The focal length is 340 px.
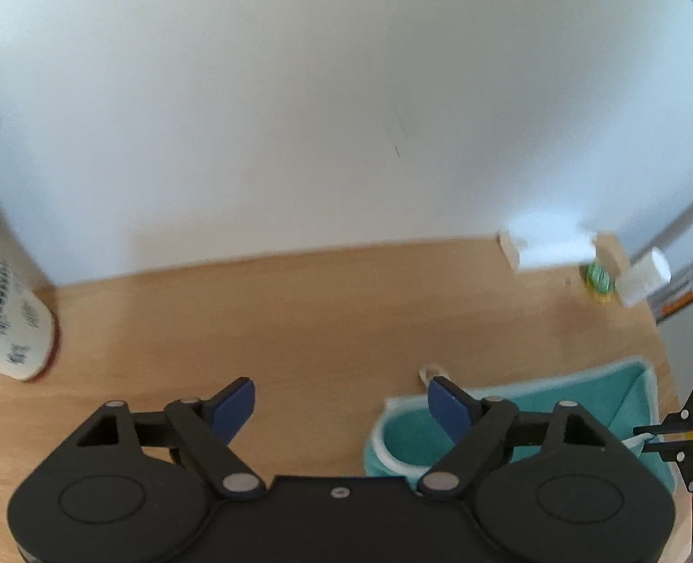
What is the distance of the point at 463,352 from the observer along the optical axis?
9.61 inches

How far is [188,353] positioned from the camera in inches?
8.24

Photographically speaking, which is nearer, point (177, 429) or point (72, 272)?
point (177, 429)

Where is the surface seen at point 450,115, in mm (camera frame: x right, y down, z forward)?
(67, -107, 195)

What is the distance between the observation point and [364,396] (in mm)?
217

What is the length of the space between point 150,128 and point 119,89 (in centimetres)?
3.1

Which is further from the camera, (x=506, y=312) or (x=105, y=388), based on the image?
(x=506, y=312)

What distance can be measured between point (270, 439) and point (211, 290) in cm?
11.2

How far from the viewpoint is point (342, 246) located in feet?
0.888

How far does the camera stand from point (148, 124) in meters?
0.146

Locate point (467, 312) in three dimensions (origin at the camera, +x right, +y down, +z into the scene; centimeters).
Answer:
(9.6, 2.4, 26.1)

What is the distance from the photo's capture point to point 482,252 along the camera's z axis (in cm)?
29.5

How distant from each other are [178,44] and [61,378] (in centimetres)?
23.0

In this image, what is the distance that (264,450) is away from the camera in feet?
0.622

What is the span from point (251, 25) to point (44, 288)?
0.838 feet

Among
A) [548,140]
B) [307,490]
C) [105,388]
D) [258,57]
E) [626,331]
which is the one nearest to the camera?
[307,490]

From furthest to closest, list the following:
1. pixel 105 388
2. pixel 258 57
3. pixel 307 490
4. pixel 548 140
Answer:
pixel 548 140
pixel 105 388
pixel 258 57
pixel 307 490

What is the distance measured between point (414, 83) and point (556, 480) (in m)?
0.192

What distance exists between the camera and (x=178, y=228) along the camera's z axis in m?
0.221

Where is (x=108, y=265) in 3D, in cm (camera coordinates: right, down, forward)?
(-19.0, -1.4, 22.7)

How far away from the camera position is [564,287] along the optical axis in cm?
29.7

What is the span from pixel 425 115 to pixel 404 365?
0.167m

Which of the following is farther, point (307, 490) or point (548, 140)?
point (548, 140)
